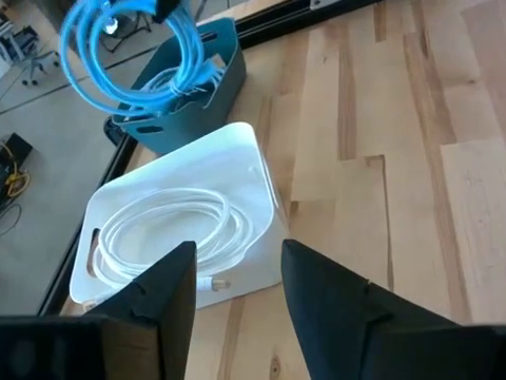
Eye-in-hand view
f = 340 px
How far forward until the jaws are level with the white bin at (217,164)? A rough figure will do.
24 cm
Tell me if the tool tip is pointed at the white bin with no more than 2 cm of miss.
no
